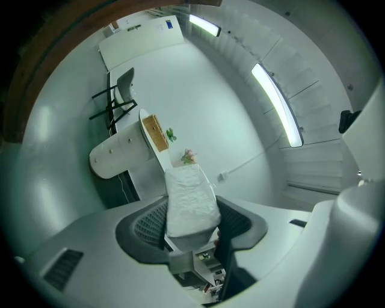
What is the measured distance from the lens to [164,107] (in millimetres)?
1304

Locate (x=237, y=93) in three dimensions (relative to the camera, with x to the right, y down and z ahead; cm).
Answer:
(84.7, -109.2, 140.2)

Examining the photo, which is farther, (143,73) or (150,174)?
(143,73)

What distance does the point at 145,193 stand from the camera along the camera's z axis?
1166 mm

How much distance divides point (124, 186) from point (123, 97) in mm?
1180

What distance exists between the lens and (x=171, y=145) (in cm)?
126.1

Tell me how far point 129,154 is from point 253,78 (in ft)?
7.38

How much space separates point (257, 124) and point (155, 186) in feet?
6.40

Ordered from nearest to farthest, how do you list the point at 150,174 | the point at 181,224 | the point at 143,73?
the point at 181,224 < the point at 150,174 < the point at 143,73

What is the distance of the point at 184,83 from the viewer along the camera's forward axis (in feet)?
4.46

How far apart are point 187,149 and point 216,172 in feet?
1.77

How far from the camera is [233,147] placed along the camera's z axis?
131.1 centimetres

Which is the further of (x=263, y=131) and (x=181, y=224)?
(x=263, y=131)

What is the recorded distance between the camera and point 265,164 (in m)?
1.32

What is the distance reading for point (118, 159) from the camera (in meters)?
0.69

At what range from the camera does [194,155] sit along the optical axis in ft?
4.16

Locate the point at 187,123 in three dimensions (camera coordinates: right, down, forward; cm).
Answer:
(-6.6, -41.9, 130.0)
